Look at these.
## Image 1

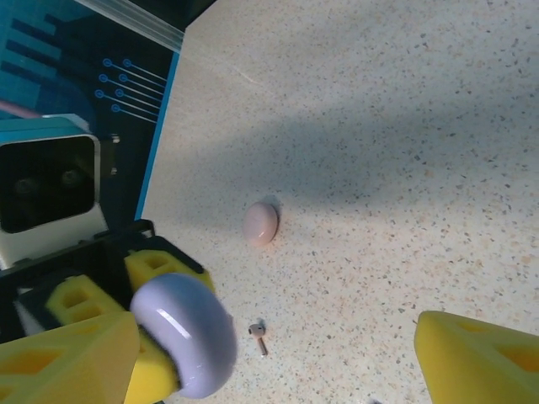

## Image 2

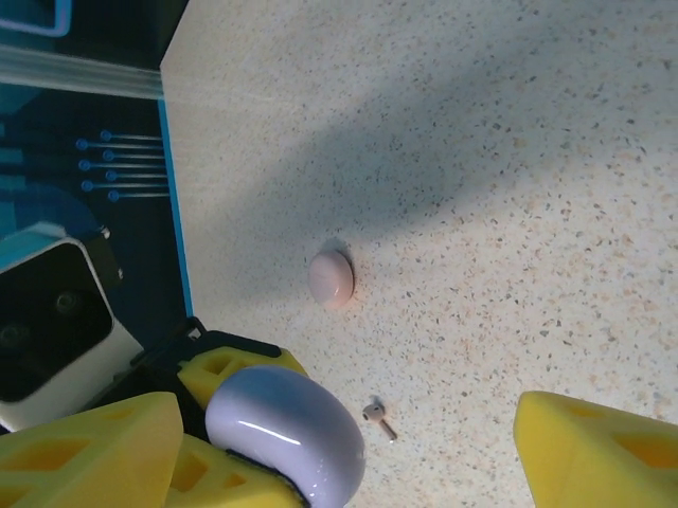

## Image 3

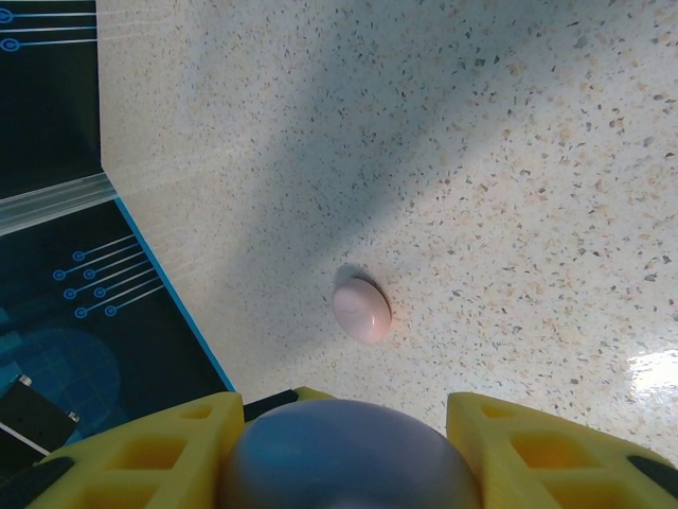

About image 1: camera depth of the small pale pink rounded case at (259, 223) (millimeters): 353
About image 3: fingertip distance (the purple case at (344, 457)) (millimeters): 26
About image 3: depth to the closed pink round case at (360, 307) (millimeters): 287
